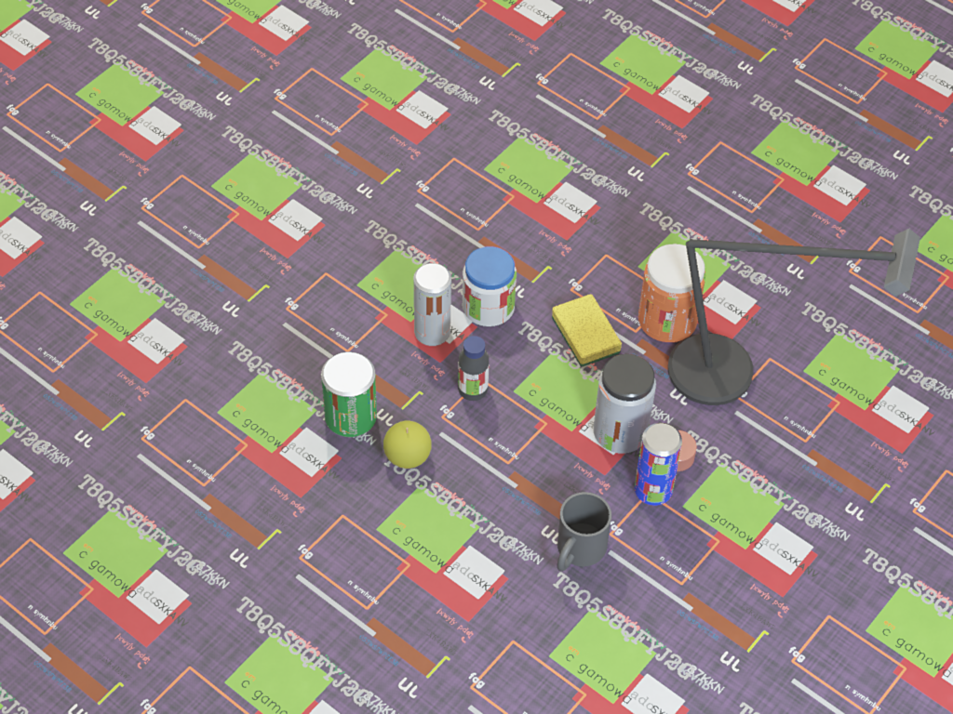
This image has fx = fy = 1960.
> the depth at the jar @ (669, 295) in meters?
That's 2.78 m.
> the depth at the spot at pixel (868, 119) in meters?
That's 3.13 m.
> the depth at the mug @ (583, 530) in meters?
That's 2.68 m.
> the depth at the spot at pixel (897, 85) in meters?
That's 3.18 m.
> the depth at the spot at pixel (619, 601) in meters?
That's 2.62 m.
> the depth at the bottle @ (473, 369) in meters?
That's 2.74 m.
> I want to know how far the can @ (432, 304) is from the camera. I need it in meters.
I'd say 2.77 m.
